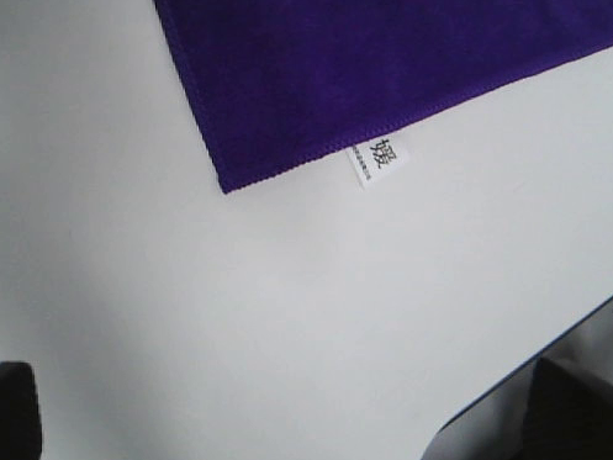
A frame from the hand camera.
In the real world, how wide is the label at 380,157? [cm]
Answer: 1.6 centimetres
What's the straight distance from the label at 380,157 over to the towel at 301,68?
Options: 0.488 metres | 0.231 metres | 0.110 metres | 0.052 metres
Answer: 0.052 metres
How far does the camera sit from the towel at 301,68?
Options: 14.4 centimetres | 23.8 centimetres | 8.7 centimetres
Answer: 23.8 centimetres
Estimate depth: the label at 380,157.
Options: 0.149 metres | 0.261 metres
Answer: 0.261 metres
